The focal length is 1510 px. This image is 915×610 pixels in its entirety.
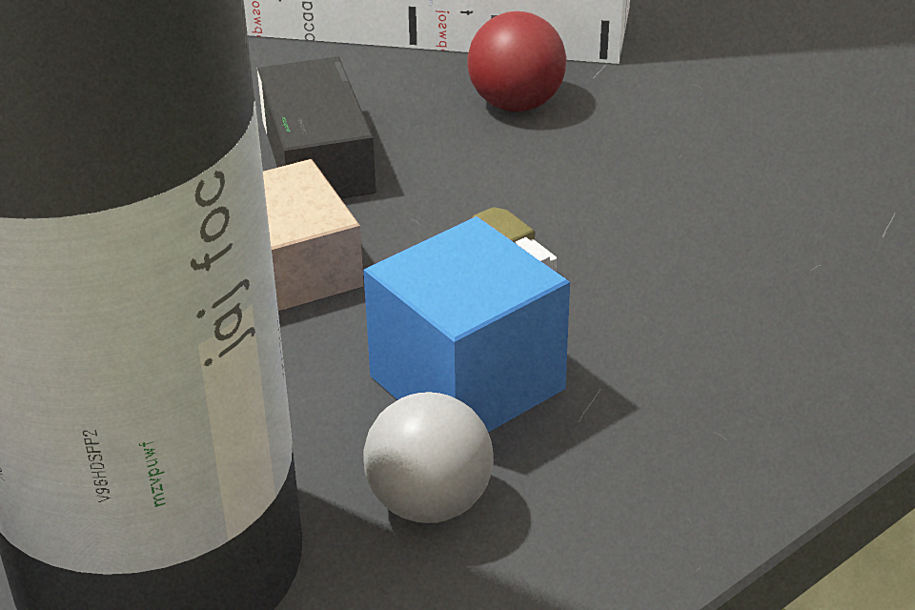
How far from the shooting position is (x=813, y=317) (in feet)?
1.789

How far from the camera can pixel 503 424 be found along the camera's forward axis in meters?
0.503

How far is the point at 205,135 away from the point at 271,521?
0.130 meters

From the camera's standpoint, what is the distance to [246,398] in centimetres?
39.0

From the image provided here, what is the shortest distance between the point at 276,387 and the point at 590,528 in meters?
0.117

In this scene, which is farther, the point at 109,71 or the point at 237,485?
the point at 237,485

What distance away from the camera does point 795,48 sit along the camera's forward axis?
0.702 metres

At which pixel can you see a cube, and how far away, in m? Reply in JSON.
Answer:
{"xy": [469, 322], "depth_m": 0.469}

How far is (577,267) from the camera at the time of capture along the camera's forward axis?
1.872 feet

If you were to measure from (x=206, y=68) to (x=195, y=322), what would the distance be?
0.065m

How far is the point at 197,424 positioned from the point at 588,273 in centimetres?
22.5

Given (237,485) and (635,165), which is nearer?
(237,485)

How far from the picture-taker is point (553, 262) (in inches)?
21.98

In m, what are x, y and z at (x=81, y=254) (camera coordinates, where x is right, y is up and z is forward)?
(-0.084, 0.011, 0.336)

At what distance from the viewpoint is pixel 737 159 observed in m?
0.628

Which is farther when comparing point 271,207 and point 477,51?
point 477,51

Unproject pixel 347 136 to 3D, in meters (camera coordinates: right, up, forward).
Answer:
(-0.043, 0.066, 0.593)

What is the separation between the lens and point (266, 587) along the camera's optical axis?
1.421 feet
